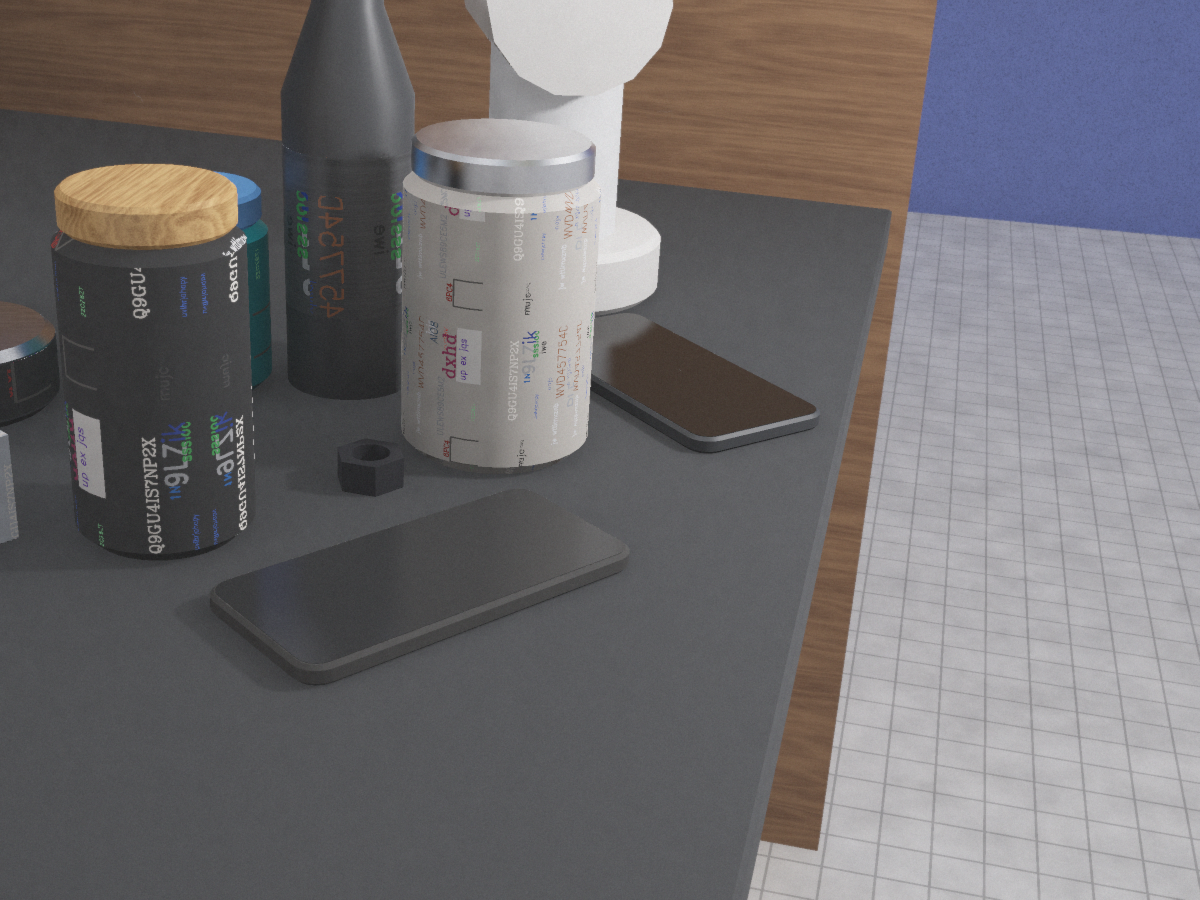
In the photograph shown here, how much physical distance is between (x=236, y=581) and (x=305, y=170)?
8.65 inches

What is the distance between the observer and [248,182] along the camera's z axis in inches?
28.67

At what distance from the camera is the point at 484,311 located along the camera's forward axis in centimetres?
64.3

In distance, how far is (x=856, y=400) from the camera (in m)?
1.237

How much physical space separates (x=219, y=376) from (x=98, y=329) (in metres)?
0.045

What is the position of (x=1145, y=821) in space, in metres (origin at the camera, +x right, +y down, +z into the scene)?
(0.510, 0.347, 1.478)

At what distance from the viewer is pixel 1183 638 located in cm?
179.6

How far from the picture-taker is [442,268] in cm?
64.2

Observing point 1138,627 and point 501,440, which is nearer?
point 501,440

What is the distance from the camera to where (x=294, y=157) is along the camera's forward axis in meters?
0.706

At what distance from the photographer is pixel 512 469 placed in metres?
0.675

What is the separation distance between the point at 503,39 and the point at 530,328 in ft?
0.734

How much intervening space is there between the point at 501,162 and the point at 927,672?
1.197 metres

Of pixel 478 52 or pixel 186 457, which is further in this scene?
pixel 478 52

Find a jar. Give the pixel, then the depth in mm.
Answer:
(498,293), 640 mm

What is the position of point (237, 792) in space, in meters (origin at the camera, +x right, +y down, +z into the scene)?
(-0.107, 0.101, 0.468)

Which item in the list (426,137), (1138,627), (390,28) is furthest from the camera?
(1138,627)

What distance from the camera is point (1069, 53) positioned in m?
3.238
